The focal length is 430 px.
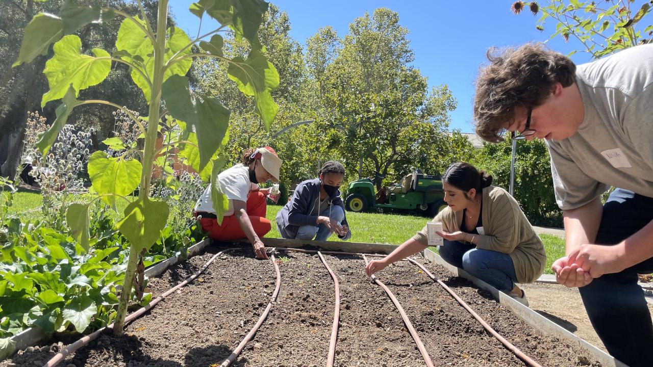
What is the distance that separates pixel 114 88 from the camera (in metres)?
14.8

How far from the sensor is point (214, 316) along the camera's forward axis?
7.12 ft

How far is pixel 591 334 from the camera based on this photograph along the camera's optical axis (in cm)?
266

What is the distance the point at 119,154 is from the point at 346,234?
2379 mm

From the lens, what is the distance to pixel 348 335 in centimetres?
210

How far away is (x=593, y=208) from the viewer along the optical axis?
207cm

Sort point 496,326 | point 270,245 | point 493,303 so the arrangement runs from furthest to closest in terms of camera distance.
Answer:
point 270,245
point 493,303
point 496,326

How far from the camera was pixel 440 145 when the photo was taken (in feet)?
42.2

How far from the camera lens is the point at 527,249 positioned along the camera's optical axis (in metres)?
3.08

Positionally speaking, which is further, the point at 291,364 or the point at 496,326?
the point at 496,326

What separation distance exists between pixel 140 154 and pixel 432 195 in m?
9.58

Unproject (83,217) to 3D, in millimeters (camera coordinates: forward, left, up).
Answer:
(1537, 873, -124)

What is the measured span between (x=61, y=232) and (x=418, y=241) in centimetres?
240

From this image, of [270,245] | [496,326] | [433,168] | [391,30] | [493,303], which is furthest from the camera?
[391,30]

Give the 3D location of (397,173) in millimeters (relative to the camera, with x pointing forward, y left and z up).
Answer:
(12859, -2143, 315)

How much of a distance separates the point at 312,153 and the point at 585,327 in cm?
1115

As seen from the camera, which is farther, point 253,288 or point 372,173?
point 372,173

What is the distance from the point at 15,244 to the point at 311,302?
1.61 metres

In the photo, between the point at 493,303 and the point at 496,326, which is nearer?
the point at 496,326

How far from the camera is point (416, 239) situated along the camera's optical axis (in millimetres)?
3145

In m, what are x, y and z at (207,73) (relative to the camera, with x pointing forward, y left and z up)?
(31.08, 8.67, 8.04)

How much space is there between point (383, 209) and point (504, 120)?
32.0 ft

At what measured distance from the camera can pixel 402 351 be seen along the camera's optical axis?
194 centimetres
